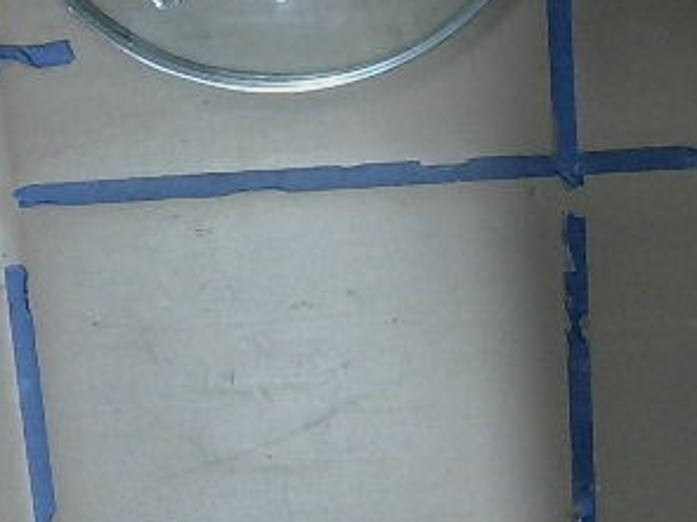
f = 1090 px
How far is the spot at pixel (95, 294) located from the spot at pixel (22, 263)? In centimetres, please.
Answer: 3.4
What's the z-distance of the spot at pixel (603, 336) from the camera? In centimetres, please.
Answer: 46.8
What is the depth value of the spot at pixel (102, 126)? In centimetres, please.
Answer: 46.6
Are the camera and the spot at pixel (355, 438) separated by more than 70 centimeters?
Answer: No
